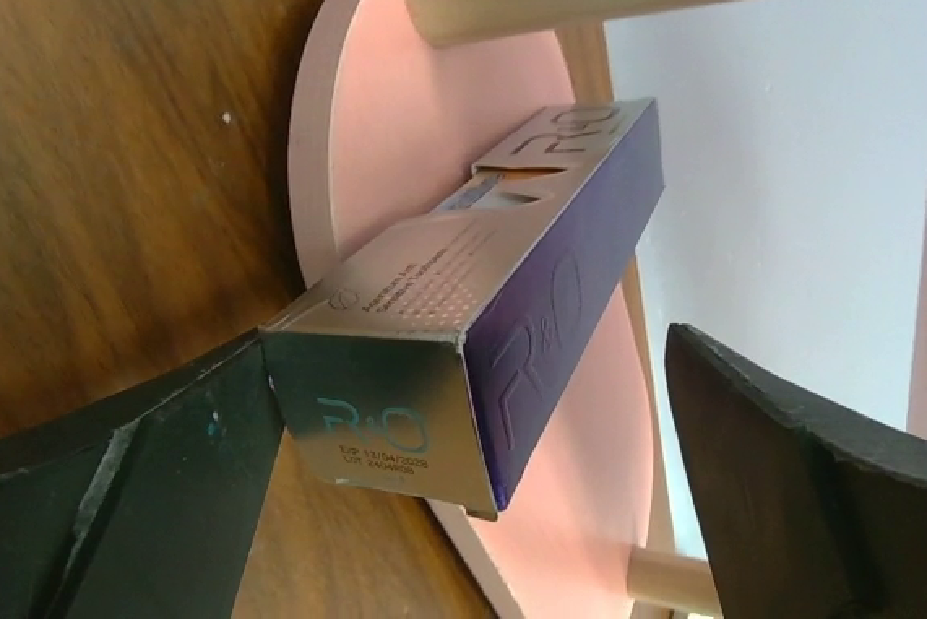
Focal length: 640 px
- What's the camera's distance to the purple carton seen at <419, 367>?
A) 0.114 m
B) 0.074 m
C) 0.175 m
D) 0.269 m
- A
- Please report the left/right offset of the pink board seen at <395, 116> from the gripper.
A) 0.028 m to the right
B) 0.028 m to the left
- B
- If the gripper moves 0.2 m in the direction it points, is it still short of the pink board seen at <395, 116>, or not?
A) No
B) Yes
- A
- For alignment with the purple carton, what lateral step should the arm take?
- 0.009 m to the left
